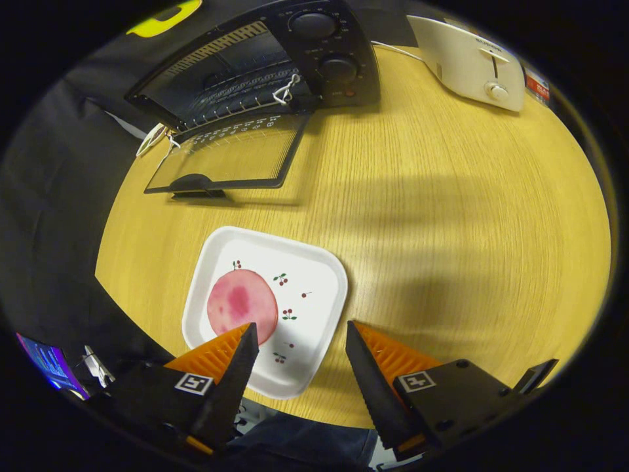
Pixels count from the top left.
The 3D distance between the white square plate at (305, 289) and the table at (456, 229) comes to 5.3 inches.
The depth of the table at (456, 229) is 5.6 inches.
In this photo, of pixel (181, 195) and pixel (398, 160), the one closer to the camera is pixel (398, 160).
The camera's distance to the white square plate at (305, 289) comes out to 6.8 inches.
